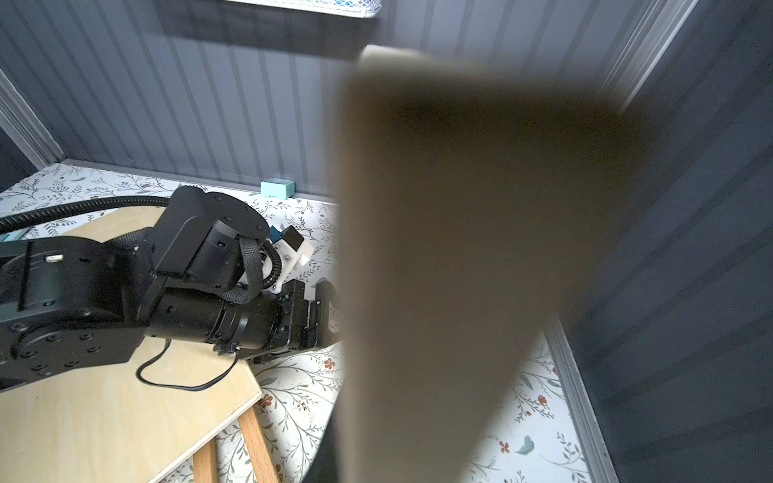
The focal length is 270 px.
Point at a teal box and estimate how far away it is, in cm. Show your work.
Pixel: (277, 188)
Edge pixels: (261, 185), (294, 191)
Size in the image = sqrt((294 - 261)^2 + (191 - 185)^2) = 34 px
Real size ≈ 7.2 cm
Depth = focal length * real size / size in the image = 270 * 7.2 / 34 = 57.2 cm
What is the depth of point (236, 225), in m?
0.21
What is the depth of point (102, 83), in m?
0.55
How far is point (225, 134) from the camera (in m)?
0.59
